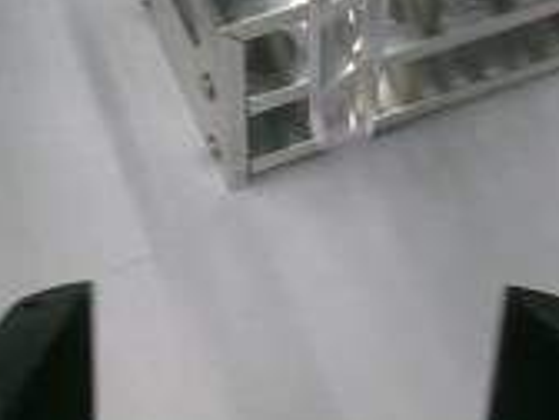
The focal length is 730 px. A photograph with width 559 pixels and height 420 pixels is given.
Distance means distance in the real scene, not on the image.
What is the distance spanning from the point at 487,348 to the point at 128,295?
108 millimetres

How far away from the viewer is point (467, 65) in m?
0.245

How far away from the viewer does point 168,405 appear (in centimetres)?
20.2

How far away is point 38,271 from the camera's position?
22.3 centimetres

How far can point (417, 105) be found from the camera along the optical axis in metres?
0.244

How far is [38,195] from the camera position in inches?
9.33

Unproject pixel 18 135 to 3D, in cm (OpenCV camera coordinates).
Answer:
(-9.1, -2.6, 24.9)

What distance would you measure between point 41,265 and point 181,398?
6.3 cm

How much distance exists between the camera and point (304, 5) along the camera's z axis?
0.182 meters

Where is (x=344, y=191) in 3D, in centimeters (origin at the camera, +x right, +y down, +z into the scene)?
(2.1, -0.5, 23.9)

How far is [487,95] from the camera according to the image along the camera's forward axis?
261mm

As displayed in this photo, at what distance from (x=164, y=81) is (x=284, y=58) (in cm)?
6.7

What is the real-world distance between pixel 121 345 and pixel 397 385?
0.081 metres

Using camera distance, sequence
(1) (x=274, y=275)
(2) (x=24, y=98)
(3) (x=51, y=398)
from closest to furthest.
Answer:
(3) (x=51, y=398) < (1) (x=274, y=275) < (2) (x=24, y=98)

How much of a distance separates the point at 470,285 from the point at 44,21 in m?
0.183

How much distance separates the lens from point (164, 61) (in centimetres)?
26.7

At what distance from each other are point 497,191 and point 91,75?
5.76 inches

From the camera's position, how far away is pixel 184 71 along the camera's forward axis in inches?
9.40

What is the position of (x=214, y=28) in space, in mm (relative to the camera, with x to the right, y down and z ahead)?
(-16, -43, 179)

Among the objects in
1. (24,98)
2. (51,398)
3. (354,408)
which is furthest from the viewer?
(24,98)

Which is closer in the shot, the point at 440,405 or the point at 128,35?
the point at 440,405

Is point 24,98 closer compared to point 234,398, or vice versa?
point 234,398

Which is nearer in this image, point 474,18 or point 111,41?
point 474,18
